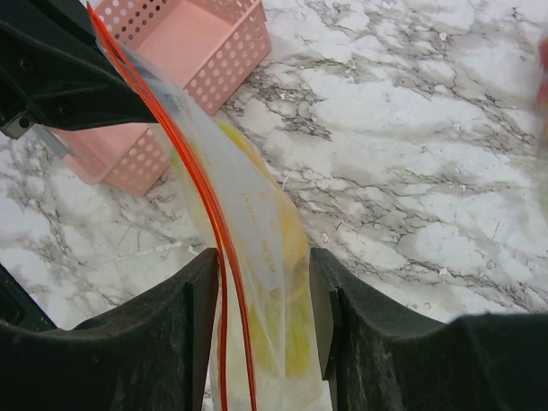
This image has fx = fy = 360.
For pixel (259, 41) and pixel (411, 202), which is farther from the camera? Pixel (259, 41)
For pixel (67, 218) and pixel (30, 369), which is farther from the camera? Pixel (67, 218)
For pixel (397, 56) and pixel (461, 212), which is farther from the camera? Pixel (397, 56)
